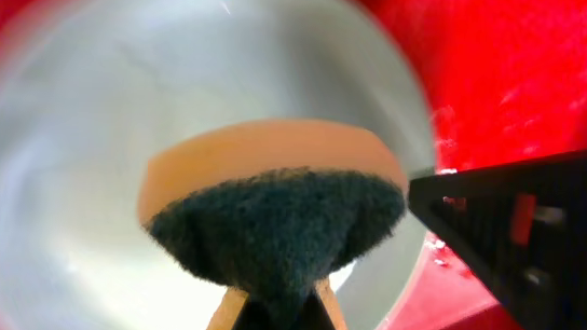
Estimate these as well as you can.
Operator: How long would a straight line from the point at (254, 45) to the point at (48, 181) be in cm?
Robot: 9.9 cm
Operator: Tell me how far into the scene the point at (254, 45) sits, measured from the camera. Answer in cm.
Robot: 15.1 cm
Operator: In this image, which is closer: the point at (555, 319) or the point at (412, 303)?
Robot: the point at (555, 319)
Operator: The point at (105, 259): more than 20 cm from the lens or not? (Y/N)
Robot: N
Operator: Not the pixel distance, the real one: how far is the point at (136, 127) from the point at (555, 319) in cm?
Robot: 16.7 cm
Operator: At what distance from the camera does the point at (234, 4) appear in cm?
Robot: 14.6 cm
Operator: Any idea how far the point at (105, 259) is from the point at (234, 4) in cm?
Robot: 11.9 cm
